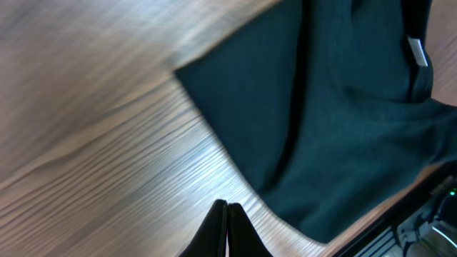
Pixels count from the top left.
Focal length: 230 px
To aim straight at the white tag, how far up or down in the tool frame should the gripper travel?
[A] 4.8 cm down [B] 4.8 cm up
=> [B] 4.8 cm up
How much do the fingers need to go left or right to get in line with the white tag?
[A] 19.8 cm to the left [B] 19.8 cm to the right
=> [B] 19.8 cm to the right
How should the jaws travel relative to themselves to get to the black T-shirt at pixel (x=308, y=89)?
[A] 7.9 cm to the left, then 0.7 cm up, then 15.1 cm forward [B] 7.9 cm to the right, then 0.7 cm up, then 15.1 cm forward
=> [B] 7.9 cm to the right, then 0.7 cm up, then 15.1 cm forward
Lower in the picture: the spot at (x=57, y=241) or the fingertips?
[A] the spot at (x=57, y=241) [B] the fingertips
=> [A] the spot at (x=57, y=241)
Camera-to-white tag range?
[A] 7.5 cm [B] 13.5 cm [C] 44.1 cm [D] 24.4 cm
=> [D] 24.4 cm
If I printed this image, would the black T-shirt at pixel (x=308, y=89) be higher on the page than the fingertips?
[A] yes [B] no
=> [A] yes
